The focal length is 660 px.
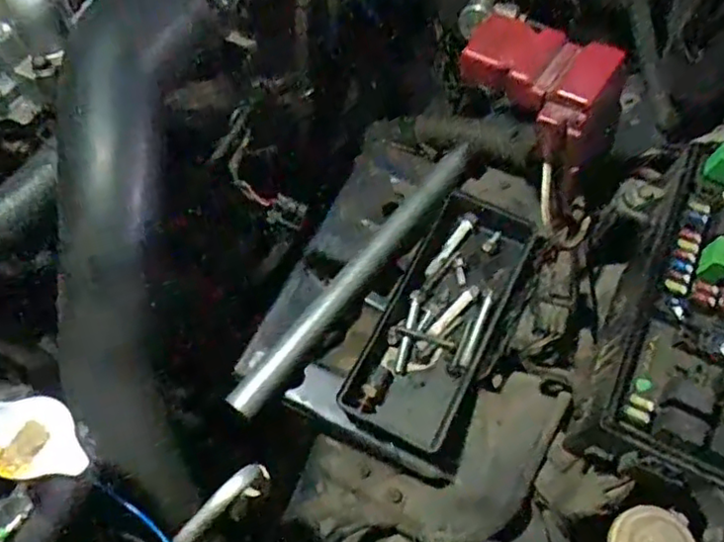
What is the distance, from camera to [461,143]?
2.120ft

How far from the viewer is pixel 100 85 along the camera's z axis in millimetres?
434

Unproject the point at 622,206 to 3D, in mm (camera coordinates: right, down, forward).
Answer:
(192, -48, 484)

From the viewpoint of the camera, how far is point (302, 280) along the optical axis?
0.61 meters

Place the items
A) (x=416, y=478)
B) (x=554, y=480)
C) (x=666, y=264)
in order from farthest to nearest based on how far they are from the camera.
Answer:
(x=416, y=478), (x=554, y=480), (x=666, y=264)

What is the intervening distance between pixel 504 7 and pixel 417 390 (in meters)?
0.33

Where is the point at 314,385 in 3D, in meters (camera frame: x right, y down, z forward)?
(-0.042, 0.099, 0.573)

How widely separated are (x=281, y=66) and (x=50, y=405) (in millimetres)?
360

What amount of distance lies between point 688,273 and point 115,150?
1.226 feet

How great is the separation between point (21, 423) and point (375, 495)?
0.32 metres

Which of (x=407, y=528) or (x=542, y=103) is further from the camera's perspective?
(x=407, y=528)

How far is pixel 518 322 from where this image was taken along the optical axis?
1.642 ft

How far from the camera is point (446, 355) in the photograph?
1.875ft

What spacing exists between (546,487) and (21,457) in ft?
1.17

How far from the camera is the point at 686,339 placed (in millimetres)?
395

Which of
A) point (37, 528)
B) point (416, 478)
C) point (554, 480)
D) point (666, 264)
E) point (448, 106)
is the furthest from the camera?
point (448, 106)

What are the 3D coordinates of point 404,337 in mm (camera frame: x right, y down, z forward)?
(36, 58, 570)

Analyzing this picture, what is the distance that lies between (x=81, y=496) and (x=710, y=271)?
1.302ft

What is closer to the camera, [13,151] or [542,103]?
[542,103]

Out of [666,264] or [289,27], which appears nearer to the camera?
[666,264]

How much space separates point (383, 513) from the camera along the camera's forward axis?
0.57 m

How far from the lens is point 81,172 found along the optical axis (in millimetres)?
432

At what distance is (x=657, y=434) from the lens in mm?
371
